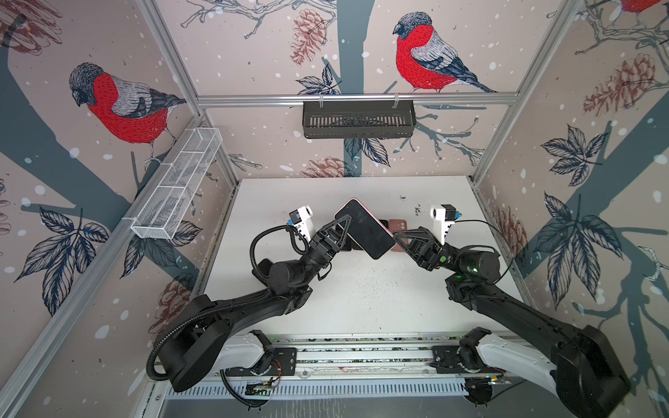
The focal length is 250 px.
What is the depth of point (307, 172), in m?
1.276
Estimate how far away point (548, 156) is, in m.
0.822
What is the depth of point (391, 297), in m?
0.874
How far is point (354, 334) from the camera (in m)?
0.814
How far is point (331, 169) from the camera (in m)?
1.266
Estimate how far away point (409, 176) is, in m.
1.254
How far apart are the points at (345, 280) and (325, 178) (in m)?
0.560
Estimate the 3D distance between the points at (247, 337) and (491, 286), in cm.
59.0
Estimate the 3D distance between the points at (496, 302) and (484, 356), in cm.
18.3
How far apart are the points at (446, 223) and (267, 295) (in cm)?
42.6
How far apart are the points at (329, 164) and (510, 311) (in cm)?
92.7
